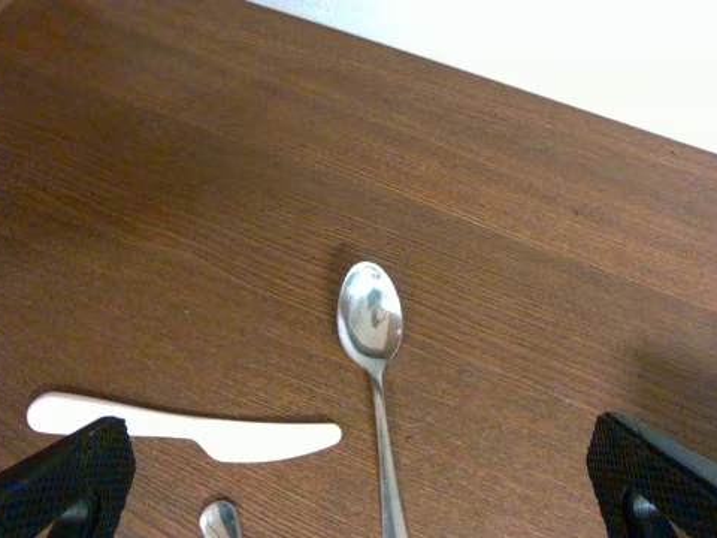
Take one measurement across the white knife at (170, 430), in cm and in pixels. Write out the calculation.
Real size ≈ 17.1 cm
Edges: (27, 414), (324, 448)
Apparent size = √((324 − 27)² + (448 − 414)²) = 299 px
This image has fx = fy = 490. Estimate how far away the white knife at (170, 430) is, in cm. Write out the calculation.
Distance = focal length × real size ÷ apparent size = 490 × 17.1 ÷ 299 = 28.0 cm
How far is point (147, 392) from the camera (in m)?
0.287
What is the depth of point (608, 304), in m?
0.329
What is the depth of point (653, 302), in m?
0.331
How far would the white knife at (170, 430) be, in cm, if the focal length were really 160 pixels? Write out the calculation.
Distance = focal length × real size ÷ apparent size = 160 × 17.1 ÷ 299 = 9.2 cm
